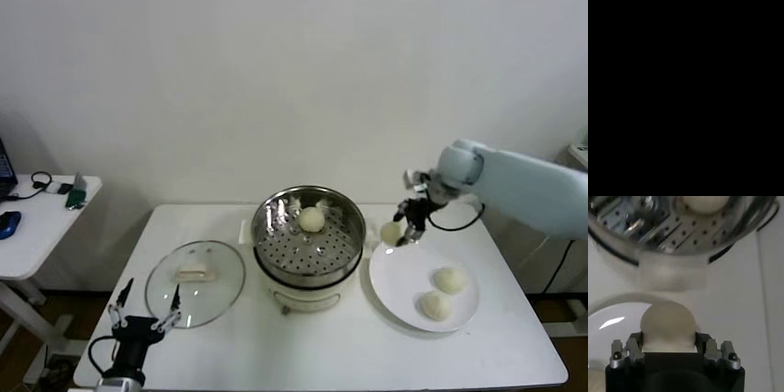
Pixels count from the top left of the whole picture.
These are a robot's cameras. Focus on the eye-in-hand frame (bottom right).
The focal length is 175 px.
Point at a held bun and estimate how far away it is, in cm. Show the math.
Location: (668, 322)
Endpoints: (640, 326), (696, 326)
Size in the image = 696 − 640 = 56 px
Physical size ≈ 7.2 cm
Distance from the camera = focal length × physical size ÷ size in the image = 175 × 7.2 ÷ 56 = 22.5 cm
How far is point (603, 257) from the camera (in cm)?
39.3
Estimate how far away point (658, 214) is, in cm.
26.9
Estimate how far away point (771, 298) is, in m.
0.423
